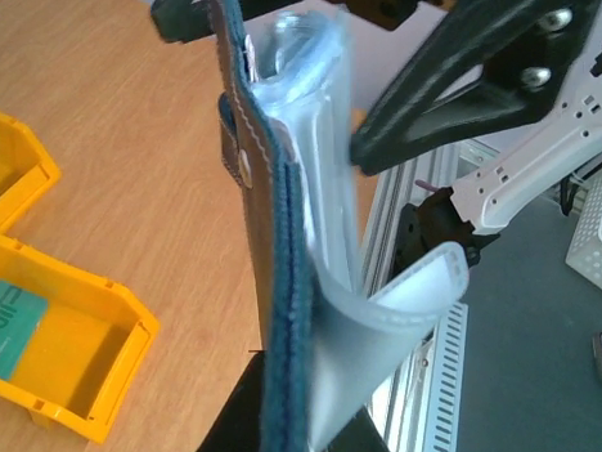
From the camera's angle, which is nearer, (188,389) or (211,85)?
(188,389)

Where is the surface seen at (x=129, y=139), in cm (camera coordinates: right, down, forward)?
(-22.2, -11.2, 64.2)

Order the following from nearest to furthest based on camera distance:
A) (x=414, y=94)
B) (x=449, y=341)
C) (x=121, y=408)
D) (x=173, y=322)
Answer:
1. (x=414, y=94)
2. (x=121, y=408)
3. (x=173, y=322)
4. (x=449, y=341)

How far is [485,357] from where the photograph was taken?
2.146 ft

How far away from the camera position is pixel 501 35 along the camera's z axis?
0.13 m

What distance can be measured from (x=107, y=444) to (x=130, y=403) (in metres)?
0.04

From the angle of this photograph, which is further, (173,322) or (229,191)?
(229,191)

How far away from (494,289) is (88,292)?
535 millimetres

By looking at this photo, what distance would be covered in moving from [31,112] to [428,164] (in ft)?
1.91

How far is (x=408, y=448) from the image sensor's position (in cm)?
55.8

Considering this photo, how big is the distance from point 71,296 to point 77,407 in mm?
103

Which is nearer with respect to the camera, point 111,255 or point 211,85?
point 111,255

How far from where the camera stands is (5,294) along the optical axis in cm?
49.1

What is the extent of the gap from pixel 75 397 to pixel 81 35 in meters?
0.51

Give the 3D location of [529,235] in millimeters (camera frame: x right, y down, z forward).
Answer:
(361, 14, 803)

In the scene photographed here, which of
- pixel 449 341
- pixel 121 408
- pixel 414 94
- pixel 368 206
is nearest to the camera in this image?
pixel 414 94

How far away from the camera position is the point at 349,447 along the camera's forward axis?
0.06m

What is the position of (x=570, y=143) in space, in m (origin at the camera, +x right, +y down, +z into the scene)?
(0.247, -0.076, 0.460)

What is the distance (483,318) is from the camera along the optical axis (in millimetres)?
686

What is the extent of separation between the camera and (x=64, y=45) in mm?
685

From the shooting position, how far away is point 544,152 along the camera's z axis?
1.580ft

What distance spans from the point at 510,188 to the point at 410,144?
41.2 cm

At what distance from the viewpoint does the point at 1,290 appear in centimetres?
49.1
